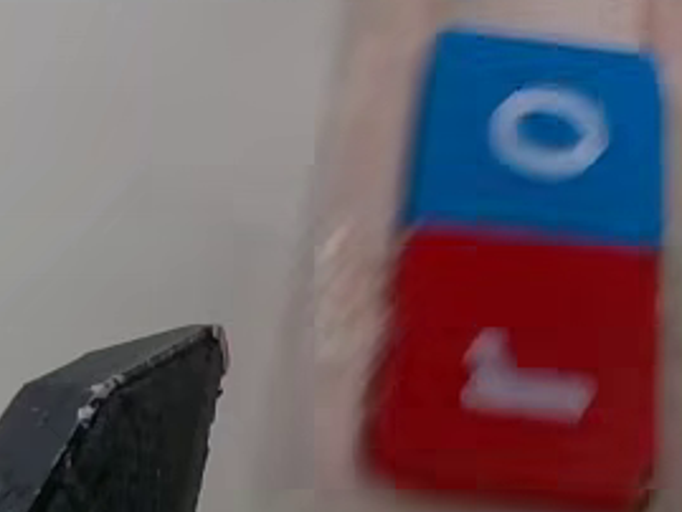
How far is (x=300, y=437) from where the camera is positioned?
0.110m

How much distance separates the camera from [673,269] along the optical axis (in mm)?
119

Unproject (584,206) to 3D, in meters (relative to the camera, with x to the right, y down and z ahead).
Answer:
(0.029, -0.006, 0.117)

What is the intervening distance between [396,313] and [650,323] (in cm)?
2.9

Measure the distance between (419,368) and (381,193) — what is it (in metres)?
0.027

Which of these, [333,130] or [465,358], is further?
[333,130]

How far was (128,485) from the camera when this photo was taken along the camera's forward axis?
78 mm

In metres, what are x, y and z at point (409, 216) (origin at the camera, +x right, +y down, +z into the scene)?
(0.008, -0.005, 0.120)

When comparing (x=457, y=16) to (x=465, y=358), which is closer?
(x=465, y=358)

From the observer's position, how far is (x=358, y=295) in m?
0.118

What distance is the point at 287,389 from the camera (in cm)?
11.3

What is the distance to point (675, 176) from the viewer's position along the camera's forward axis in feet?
0.411

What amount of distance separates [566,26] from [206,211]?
57 mm

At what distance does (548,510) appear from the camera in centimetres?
10.6

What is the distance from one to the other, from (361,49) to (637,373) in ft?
0.197

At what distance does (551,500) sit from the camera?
10.5 centimetres

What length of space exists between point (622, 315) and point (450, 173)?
2.7 centimetres

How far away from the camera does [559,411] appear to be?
10.6 cm

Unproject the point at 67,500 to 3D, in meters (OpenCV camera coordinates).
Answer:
(-0.018, 0.017, 0.070)
